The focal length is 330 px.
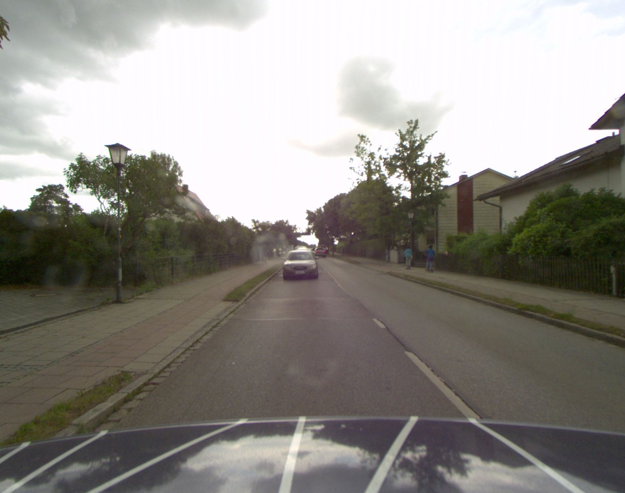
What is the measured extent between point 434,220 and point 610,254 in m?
24.6

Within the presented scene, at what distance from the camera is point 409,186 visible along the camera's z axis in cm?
3319

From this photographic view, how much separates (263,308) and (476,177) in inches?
1155

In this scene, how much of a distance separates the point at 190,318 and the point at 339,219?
5544cm

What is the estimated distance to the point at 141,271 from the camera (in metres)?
11.7

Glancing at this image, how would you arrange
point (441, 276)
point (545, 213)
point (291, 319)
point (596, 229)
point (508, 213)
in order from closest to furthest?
1. point (291, 319)
2. point (596, 229)
3. point (545, 213)
4. point (441, 276)
5. point (508, 213)

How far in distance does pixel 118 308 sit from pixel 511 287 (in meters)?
12.7

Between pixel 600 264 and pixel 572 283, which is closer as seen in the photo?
pixel 600 264

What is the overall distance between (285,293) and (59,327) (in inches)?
272

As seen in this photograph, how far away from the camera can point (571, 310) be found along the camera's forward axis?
787 cm

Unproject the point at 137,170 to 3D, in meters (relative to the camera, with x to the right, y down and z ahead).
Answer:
(-6.14, -2.66, 11.39)

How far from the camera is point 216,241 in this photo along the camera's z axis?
21227mm

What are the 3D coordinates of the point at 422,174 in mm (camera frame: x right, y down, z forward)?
(9723, -6410, 29933)

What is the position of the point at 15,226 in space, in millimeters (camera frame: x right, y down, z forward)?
(-10605, -702, 11454)

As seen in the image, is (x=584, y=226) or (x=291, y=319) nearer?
(x=291, y=319)

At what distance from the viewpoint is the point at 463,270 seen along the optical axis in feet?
55.2

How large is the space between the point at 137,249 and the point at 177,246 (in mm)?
3927

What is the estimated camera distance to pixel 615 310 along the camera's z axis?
769cm

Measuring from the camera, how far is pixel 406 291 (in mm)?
12127

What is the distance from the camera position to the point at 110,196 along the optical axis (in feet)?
32.5

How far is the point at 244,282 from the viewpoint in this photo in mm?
15017

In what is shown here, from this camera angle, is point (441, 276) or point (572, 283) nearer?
point (572, 283)

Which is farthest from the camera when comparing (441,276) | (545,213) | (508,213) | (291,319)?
(508,213)
